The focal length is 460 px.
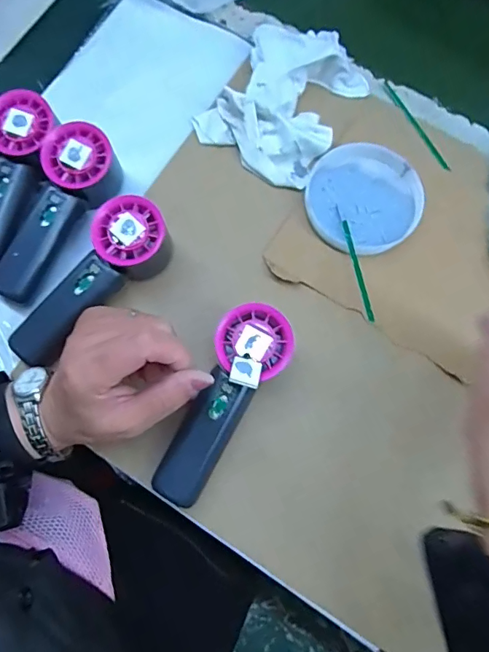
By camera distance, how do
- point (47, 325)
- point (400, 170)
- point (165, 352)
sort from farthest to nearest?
point (400, 170) > point (47, 325) > point (165, 352)

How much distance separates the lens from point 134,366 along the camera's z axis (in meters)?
0.274

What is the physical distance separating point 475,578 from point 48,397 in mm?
283

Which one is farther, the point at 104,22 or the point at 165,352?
the point at 104,22

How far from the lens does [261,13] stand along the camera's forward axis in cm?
48.0

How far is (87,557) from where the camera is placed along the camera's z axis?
1.306ft

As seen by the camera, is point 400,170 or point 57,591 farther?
point 400,170

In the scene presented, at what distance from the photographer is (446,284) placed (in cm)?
42.5

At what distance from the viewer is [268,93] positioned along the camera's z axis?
432 mm

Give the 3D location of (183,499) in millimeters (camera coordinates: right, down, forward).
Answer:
(-45, 125, 335)

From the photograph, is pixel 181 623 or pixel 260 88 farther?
pixel 181 623

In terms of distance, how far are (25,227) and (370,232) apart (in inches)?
11.60

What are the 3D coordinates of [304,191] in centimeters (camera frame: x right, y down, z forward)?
(5.4, -12.1, 41.9)

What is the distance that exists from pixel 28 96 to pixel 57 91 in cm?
8.1

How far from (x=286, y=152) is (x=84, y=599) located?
399 millimetres

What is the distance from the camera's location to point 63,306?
0.360 m

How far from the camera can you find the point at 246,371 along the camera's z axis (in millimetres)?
329

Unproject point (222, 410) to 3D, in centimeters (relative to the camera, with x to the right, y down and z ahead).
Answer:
(-1.7, 6.2, 34.6)

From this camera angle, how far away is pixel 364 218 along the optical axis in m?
0.419

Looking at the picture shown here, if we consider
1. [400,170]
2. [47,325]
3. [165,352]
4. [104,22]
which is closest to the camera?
[165,352]

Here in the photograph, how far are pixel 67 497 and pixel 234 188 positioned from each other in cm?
33.5

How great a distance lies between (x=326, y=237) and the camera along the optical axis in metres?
0.403

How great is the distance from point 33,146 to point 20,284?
0.376 ft
